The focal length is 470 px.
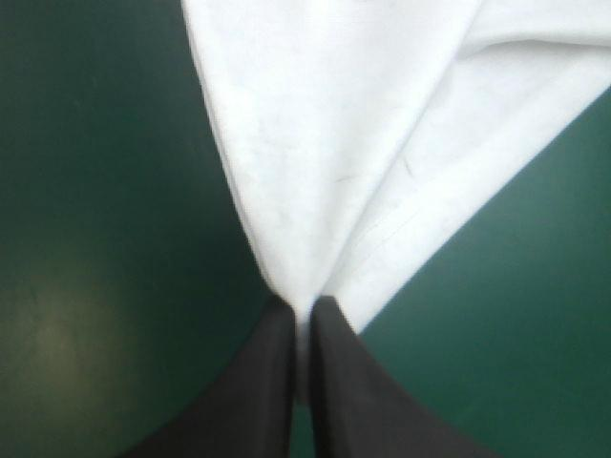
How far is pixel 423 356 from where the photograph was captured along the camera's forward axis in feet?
0.73

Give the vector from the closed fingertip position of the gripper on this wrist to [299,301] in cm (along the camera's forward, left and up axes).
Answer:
(0.0, 0.2, 0.7)

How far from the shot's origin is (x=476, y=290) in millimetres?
225

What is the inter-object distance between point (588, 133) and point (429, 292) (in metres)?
0.11

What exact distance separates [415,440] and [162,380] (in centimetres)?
17.6

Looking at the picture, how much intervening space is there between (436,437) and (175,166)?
0.585 ft

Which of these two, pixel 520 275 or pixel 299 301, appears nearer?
pixel 299 301

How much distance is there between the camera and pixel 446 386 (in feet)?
0.73

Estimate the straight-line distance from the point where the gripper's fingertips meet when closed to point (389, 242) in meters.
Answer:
0.09

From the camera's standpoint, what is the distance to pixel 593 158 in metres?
0.23

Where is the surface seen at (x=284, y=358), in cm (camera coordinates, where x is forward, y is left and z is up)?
(8.9, 0.3, -2.9)

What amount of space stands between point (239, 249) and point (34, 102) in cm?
11.2

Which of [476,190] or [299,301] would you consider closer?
[299,301]

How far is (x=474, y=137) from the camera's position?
0.21m

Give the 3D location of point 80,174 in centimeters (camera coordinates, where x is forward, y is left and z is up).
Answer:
(21.3, 9.9, 1.4)

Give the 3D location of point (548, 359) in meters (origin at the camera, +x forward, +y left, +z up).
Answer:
(0.226, -0.117, -0.073)

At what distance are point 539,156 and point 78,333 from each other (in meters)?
0.23

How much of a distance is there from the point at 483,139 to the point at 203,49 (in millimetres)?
131

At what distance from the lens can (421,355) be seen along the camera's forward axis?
22.1cm

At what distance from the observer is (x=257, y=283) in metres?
0.22

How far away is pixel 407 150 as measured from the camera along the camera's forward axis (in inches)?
8.06

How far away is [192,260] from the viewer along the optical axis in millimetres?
215

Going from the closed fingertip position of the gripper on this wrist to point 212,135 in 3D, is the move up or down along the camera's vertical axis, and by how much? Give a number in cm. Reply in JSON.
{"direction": "up", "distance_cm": 6.4}

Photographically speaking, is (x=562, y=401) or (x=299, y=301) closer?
(x=299, y=301)

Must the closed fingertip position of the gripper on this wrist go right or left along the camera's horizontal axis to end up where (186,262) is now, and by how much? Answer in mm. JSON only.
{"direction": "left", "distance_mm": 54}
